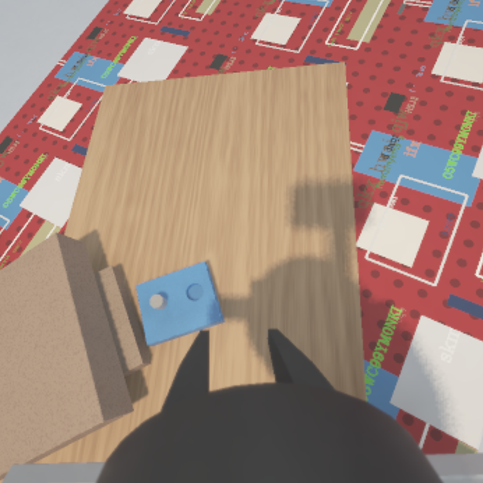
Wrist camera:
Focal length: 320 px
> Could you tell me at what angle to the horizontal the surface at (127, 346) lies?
1°
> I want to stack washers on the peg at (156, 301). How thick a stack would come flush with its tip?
1.0 centimeters
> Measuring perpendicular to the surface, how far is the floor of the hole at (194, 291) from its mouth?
0.5 centimeters
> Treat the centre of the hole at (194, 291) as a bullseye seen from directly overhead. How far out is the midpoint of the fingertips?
6.3 centimeters
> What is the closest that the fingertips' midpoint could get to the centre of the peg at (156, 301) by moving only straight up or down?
8.2 centimeters
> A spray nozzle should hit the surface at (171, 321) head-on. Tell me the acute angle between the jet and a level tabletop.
90°
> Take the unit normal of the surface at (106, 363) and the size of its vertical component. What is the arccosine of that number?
80°
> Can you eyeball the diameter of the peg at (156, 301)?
1.1 centimeters
